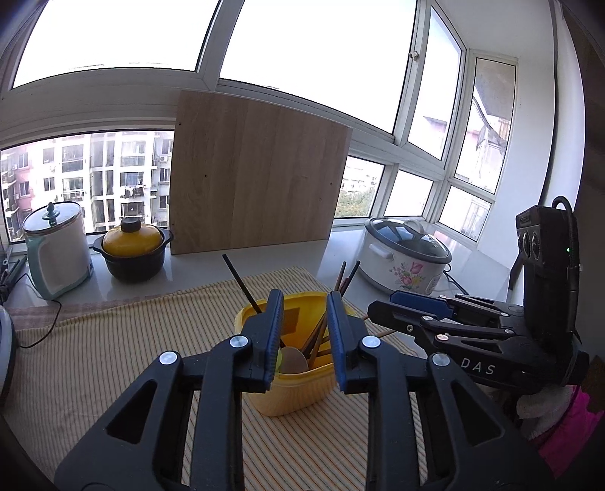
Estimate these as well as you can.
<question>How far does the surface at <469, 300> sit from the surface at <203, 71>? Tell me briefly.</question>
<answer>About 653 mm.</answer>
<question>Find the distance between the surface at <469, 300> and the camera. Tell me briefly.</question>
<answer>Maybe 167 mm.</answer>
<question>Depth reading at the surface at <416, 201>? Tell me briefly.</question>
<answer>Close to 1475 mm.</answer>
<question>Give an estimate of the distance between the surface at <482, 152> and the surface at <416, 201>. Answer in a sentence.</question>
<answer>The distance is about 716 mm.</answer>
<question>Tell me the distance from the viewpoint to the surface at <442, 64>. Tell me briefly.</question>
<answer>Roughly 991 mm.</answer>
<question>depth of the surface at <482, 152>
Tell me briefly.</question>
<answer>About 1285 mm.</answer>
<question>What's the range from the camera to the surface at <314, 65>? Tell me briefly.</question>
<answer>Close to 643 mm.</answer>
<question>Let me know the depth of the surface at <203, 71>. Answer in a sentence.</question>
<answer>It's about 418 mm away.</answer>
